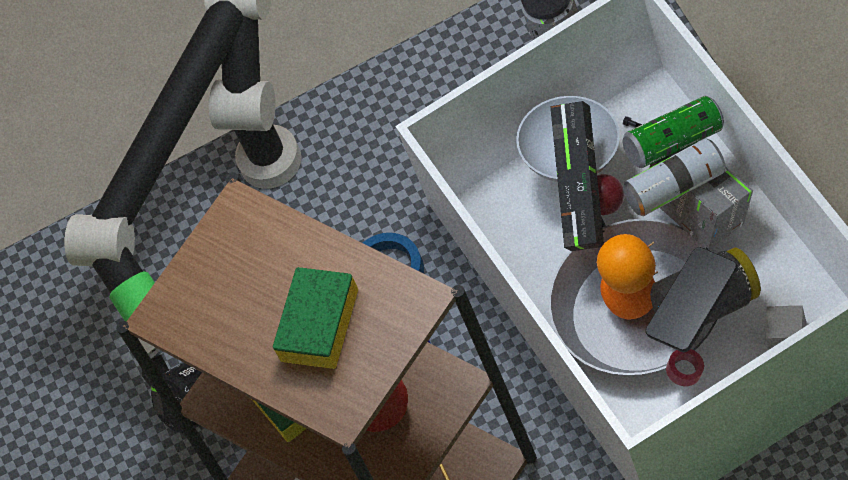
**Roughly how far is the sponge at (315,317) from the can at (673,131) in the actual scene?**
0.67 meters

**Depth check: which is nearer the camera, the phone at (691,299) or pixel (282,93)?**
The phone at (691,299)

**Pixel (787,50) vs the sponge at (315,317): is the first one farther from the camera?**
Yes

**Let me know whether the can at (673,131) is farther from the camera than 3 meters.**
Yes

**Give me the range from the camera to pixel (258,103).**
4.36 meters

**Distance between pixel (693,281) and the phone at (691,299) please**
0.03 meters

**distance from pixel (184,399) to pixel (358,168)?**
0.56 meters

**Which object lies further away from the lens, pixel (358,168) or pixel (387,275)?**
Pixel (358,168)

